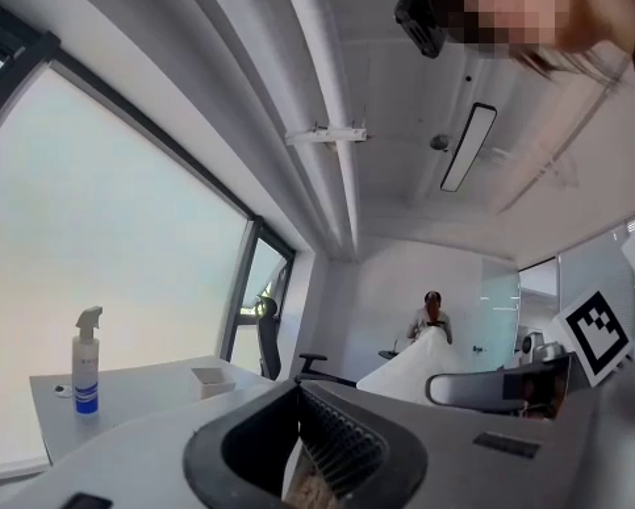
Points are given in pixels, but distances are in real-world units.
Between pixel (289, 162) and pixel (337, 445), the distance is 138 centimetres.
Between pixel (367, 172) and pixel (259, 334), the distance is 278 centimetres.
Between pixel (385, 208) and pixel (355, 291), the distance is 146 centimetres.
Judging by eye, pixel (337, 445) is 6 centimetres from the camera.
